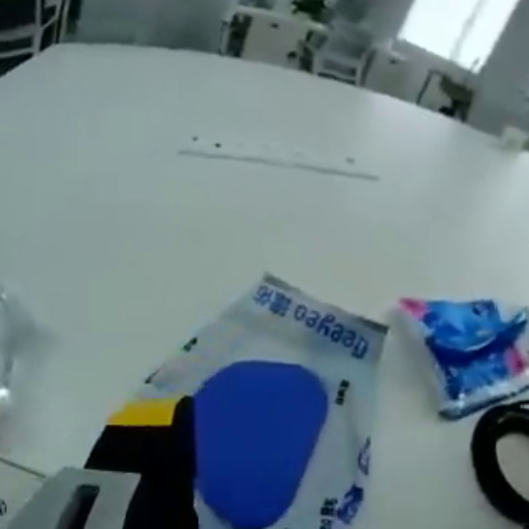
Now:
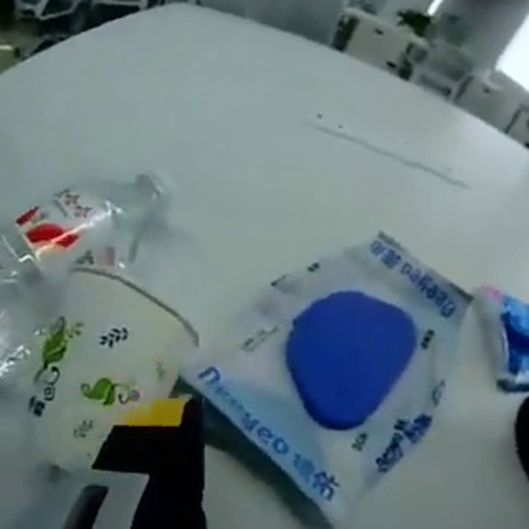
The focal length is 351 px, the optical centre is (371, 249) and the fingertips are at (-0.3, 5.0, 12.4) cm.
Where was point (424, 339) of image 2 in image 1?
[337, 394]
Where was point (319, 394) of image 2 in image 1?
[228, 498]
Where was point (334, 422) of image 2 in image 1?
[252, 524]
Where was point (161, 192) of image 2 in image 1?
[13, 304]
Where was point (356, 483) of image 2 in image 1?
out of view
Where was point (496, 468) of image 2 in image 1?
[453, 514]
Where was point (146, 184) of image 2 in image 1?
out of view
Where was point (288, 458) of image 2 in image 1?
out of view
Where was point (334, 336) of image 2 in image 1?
[230, 423]
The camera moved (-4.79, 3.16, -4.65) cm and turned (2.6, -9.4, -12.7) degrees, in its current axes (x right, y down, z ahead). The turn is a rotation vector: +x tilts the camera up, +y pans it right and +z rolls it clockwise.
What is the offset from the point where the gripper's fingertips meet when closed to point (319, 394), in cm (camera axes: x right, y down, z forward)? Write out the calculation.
In image 1: (228, 498)
Lens distortion: too large to triangulate
Depth by eye: about 18.4 cm
Right of the camera: about -2.9 cm
Down from the camera: about 8.2 cm
Offset = (right, down, depth) - fingertips = (-2.9, 8.2, 18.4) - (-0.3, 5.0, 12.4) = (-2.6, 3.2, 6.0) cm
Is that point where the fingertips would close? no
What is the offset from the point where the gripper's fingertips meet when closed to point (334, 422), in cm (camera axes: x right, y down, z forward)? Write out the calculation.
In image 1: (252, 524)
Lens distortion: too large to triangulate
Depth by eye: about 17.6 cm
Right of the camera: about -2.0 cm
Down from the camera: about 9.5 cm
Offset = (right, down, depth) - fingertips = (-2.0, 9.5, 17.6) - (-0.3, 5.0, 12.4) = (-1.7, 4.5, 5.2) cm
Is that point where the fingertips would close? no
